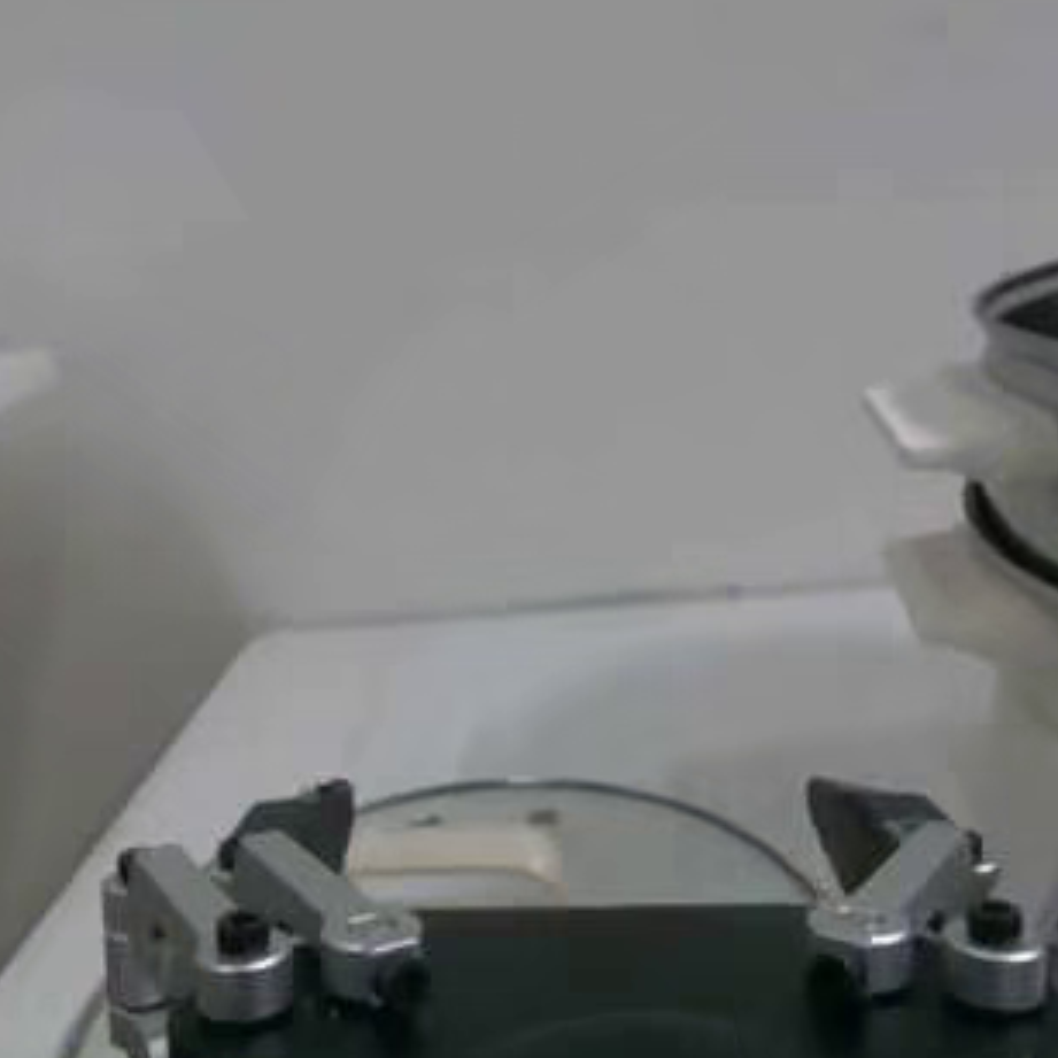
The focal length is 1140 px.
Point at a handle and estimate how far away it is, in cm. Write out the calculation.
Position in the image: (963, 429)
Endpoints: (877, 423), (1056, 423)
Size in the image = 1056 − 877 = 179 px
Actual size ≈ 5.4 cm
Distance = focal length × actual size / size in the image = 1140 × 5.4 / 179 = 34.4 cm
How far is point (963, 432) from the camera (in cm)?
34.2
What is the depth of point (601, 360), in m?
0.70
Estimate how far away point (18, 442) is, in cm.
74.8
